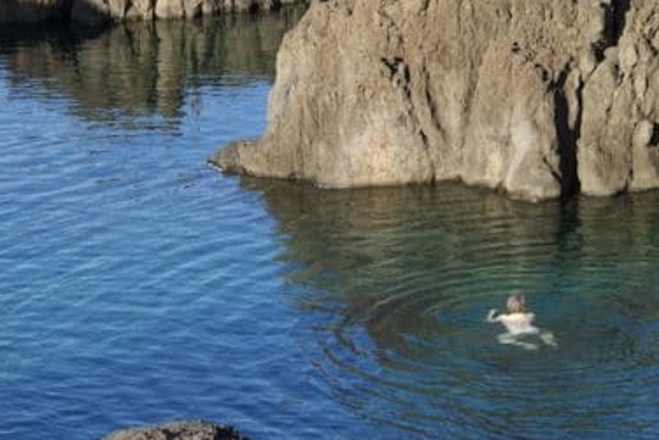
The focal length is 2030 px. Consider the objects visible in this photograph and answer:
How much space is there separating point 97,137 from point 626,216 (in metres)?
17.1

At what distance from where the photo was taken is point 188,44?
6841 centimetres

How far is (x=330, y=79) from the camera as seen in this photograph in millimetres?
48875

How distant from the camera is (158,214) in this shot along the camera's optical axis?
1887 inches

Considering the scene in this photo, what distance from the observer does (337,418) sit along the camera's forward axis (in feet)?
113

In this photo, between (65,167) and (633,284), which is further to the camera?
(65,167)

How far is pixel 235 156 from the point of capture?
5128 centimetres

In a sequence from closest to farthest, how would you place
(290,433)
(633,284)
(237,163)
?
(290,433), (633,284), (237,163)

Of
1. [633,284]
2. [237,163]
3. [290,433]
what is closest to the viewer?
[290,433]

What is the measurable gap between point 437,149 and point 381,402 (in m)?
14.1

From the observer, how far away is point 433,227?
45.3 metres

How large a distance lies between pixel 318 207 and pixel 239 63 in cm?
1877

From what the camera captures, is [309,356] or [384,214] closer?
[309,356]

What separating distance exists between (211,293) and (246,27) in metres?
30.1

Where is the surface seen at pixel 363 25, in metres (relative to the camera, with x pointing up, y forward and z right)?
(4.66, 48.83, 0.82)

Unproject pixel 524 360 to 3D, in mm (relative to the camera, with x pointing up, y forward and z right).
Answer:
(-2512, 36594, 3495)

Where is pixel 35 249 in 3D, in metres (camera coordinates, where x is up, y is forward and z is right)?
(-0.67, 45.32, -6.58)

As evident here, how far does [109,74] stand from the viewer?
64.4 meters

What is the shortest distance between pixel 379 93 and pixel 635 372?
13.9 m

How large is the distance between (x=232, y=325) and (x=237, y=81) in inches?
964

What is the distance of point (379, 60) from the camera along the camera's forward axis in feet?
158

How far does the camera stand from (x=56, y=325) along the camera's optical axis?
130 ft

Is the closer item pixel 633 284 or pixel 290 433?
pixel 290 433
